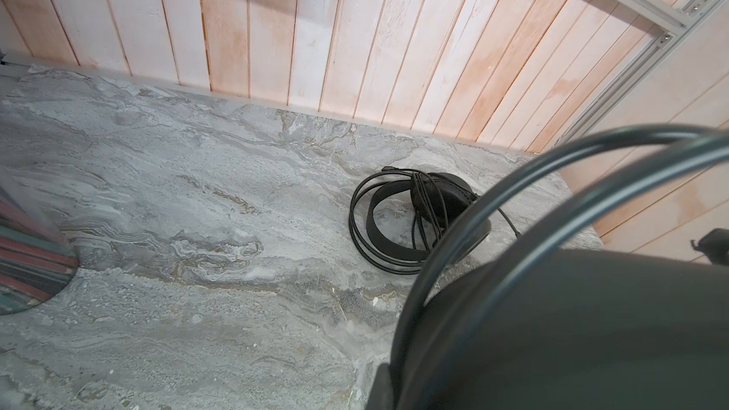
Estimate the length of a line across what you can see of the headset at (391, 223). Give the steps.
Real size ≈ 17.9 cm
Edge pixels: (364, 258), (433, 172)
Size in the image = sqrt((433 - 364)^2 + (258 - 172)^2) = 110 px
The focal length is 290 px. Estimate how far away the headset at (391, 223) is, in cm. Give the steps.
Depth = focal length * real size / size in the image = 290 * 17.9 / 110 = 47.2 cm
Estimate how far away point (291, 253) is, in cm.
41.6
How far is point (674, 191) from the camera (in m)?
0.649
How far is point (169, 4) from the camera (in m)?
0.449
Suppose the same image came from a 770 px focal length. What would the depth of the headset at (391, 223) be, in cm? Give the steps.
Depth = focal length * real size / size in the image = 770 * 17.9 / 110 = 125.3 cm
